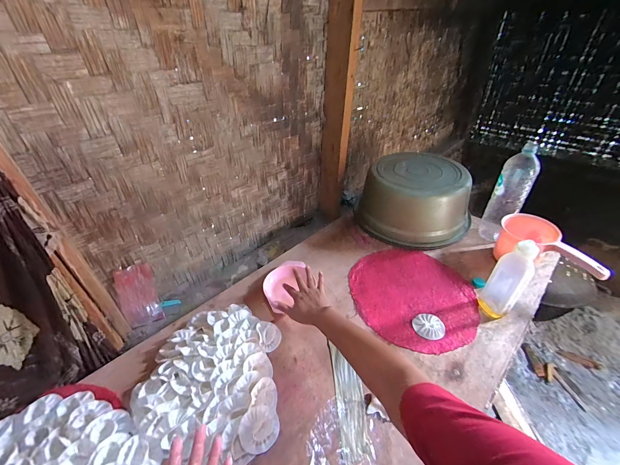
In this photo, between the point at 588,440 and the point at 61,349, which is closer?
the point at 61,349

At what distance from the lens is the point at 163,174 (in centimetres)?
72.1

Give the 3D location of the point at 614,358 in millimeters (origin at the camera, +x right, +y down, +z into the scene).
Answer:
(1641, 677, 1501)

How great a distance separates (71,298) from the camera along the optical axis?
559 mm

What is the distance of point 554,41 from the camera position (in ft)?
4.815

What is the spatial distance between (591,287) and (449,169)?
1.211m

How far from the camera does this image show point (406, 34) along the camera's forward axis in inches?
43.81

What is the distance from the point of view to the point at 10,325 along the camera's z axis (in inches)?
20.06

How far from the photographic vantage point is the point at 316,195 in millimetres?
1195

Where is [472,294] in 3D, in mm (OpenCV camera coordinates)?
(450, 171, 771)

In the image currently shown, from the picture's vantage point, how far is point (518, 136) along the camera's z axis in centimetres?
178.6

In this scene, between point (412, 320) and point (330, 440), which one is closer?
point (330, 440)

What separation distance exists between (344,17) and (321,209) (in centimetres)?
66.2

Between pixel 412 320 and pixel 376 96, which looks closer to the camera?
pixel 412 320

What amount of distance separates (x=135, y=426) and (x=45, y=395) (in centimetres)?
22.7

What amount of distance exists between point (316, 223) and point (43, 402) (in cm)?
94.8

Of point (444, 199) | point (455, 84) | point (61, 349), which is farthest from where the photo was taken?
point (455, 84)

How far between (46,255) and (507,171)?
1.157 metres

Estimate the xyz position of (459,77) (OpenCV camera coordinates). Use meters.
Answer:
(0.909, -0.939, 1.689)

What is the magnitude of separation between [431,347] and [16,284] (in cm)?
83.6

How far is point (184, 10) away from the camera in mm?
580

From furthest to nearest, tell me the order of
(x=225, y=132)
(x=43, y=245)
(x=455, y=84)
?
(x=455, y=84), (x=225, y=132), (x=43, y=245)

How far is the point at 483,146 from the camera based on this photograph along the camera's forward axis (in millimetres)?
1929
